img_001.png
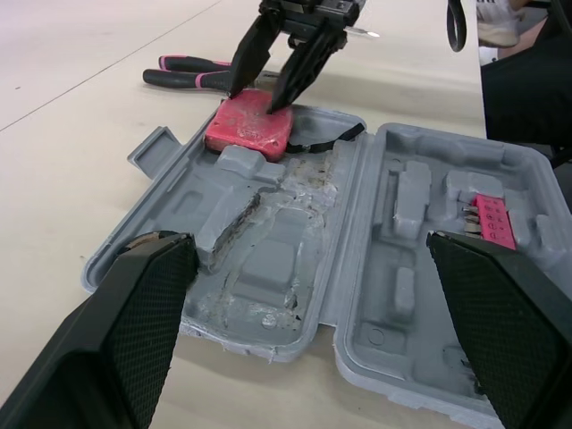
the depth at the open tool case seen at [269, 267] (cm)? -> 19.3 cm
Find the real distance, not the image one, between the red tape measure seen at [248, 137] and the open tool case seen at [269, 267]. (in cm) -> 11.1 cm
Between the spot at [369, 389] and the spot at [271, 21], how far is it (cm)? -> 25.5 cm
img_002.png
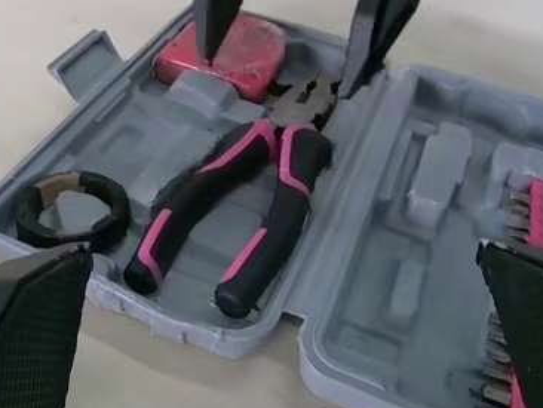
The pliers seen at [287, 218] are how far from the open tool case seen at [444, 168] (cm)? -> 8.5 cm
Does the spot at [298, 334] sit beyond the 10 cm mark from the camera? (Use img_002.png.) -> yes
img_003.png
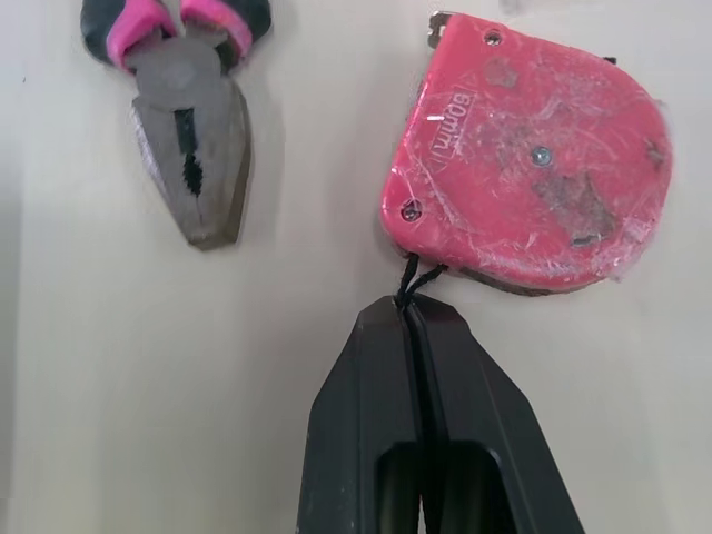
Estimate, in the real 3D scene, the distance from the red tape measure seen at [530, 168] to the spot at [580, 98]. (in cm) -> 2.2 cm
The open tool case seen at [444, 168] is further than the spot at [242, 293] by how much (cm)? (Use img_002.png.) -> 6.8 cm
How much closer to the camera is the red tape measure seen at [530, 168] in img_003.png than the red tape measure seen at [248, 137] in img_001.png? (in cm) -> 16.5 cm
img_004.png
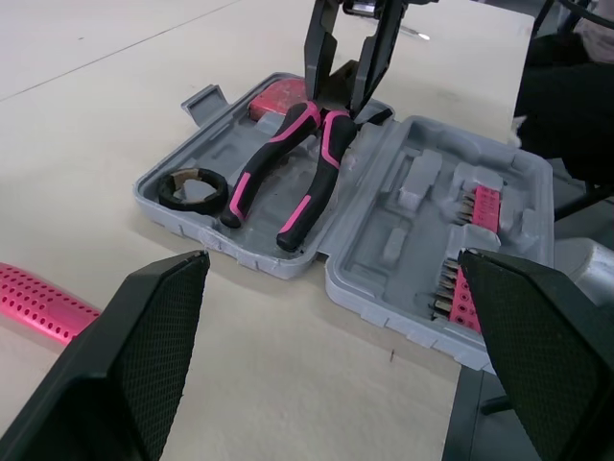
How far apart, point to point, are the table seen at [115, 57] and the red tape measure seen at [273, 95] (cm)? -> 18.8 cm
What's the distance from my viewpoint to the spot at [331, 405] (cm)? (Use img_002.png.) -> 19.3 cm
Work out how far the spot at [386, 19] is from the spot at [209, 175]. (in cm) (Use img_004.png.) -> 15.0 cm
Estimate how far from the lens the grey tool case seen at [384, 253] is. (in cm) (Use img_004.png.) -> 22.6 cm
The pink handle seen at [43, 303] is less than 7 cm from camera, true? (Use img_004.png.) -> no
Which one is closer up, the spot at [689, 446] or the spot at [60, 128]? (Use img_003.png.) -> the spot at [689, 446]
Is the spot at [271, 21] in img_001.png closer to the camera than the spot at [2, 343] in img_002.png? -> no
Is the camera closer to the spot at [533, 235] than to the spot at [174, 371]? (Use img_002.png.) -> no
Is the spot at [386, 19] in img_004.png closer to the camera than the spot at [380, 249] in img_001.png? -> no
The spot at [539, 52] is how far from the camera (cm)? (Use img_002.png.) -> 38.8 cm
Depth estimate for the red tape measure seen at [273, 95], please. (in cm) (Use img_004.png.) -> 32.3 cm
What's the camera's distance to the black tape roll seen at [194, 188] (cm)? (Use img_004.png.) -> 24.8 cm
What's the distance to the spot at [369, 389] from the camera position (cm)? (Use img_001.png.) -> 14.6 cm
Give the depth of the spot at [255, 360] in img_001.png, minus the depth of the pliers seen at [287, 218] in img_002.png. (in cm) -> -5.8 cm
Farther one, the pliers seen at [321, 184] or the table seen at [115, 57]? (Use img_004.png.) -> the table
